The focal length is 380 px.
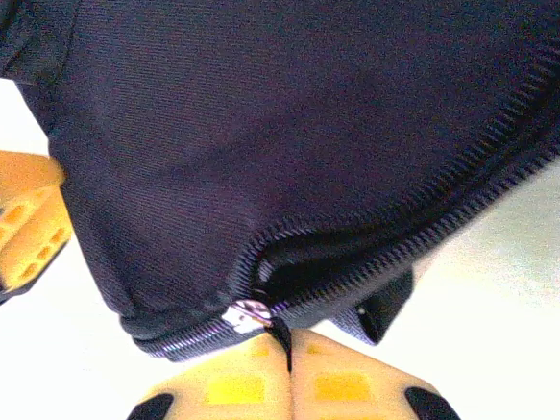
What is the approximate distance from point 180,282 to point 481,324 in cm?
11.7

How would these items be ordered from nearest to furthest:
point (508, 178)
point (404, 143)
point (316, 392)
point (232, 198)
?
point (316, 392) → point (508, 178) → point (404, 143) → point (232, 198)

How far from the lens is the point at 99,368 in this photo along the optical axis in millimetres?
268

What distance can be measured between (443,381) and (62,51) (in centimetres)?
26.1

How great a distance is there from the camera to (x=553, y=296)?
12.2 centimetres

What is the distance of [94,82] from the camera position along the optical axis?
0.20m

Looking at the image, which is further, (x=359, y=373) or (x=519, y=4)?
(x=519, y=4)

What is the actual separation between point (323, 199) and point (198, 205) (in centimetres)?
5.6

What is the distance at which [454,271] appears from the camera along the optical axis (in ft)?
0.45

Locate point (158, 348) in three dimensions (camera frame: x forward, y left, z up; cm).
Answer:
(15.3, 5.0, -5.6)

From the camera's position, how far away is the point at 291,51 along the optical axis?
155 mm

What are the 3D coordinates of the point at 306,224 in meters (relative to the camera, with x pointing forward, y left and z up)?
(0.129, -0.009, -0.005)

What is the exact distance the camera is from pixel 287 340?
84mm

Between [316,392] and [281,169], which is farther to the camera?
[281,169]

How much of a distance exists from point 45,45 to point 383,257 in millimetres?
236

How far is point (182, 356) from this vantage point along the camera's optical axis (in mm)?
147

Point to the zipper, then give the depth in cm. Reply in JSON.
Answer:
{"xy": [432, 217], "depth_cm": 11.4}

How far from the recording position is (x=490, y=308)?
0.13m
